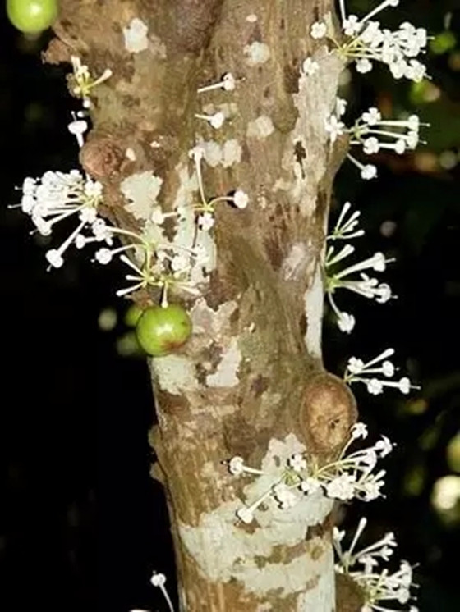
Query: What's the length of the vector from the knot on trunk @ (x=327, y=413) to the green fruit @ (x=163, y=329)?
Result: 7.2 centimetres
Query: Distance from the surface at (x=218, y=486) to the flower cluster @ (x=321, y=477)?
Result: 3.5 centimetres
Query: the depth at the surface at (x=172, y=433)?
Result: 77.6 centimetres
Query: What's the range from the camera to the knot on trunk @ (x=327, y=413)?
Result: 77.3 centimetres
Query: Could you estimate how far the flower cluster @ (x=321, y=477) is from the camera?
Result: 78.4 centimetres
